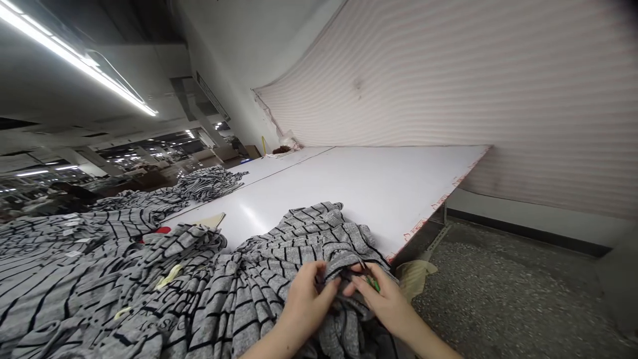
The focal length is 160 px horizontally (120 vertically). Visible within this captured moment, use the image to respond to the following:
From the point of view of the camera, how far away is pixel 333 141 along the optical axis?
1.666m

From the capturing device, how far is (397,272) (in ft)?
3.110

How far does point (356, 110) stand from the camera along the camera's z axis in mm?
1229

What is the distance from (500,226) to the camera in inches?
48.02

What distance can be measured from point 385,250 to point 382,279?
0.193 m

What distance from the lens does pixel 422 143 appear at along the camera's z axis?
109.3 centimetres

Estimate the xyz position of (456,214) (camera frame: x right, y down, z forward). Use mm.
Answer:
(1248, 418, 1397)

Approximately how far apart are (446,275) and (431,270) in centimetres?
10.9

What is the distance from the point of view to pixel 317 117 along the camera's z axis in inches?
63.65

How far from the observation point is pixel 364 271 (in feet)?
0.928

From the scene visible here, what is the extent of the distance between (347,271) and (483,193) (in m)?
1.332

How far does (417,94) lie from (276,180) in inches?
50.42

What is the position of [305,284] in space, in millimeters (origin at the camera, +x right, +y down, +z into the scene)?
(-21, 230, 256)

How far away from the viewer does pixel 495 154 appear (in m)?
0.917

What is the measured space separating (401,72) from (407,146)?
0.591 m

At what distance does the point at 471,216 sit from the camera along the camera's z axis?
136.7cm

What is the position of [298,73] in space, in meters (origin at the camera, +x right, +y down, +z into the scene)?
(-0.178, -1.269, 1.399)
